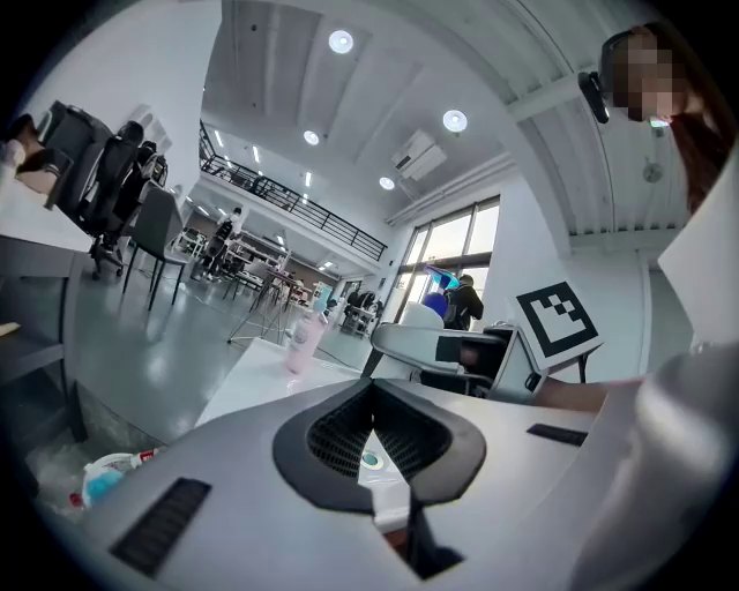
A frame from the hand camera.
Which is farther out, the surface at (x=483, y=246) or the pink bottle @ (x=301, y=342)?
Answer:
the surface at (x=483, y=246)
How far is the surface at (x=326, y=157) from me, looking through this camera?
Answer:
5.55 m
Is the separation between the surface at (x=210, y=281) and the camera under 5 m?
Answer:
yes
